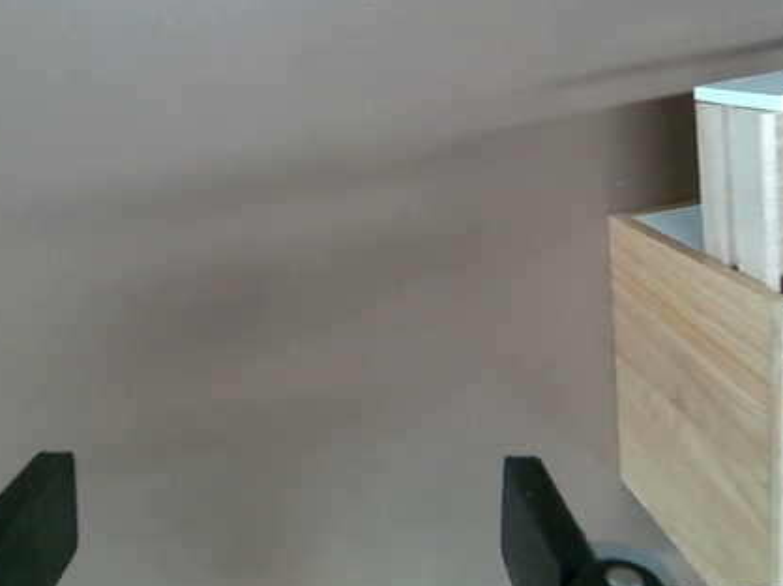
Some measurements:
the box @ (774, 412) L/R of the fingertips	right
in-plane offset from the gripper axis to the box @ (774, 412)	right by 269 mm; down by 89 mm
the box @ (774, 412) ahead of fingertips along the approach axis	256 mm
